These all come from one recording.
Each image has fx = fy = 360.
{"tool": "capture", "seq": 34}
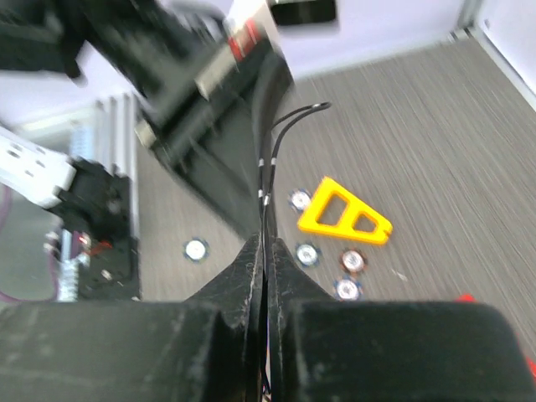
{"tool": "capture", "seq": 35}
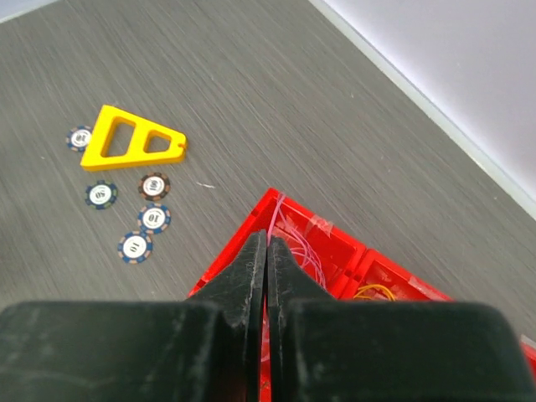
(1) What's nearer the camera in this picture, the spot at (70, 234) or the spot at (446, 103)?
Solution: spot at (70, 234)
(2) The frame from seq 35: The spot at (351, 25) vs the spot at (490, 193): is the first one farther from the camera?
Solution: Yep
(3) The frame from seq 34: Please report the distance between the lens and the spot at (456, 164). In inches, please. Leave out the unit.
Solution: 22.8
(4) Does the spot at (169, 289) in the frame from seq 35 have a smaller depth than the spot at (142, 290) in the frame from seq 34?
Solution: Yep
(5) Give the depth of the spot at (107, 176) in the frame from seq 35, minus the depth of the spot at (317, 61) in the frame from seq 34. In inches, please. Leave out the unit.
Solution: -11.2
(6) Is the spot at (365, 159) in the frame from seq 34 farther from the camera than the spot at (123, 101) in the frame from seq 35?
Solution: Yep
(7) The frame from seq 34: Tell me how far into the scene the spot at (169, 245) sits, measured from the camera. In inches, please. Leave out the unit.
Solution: 22.8
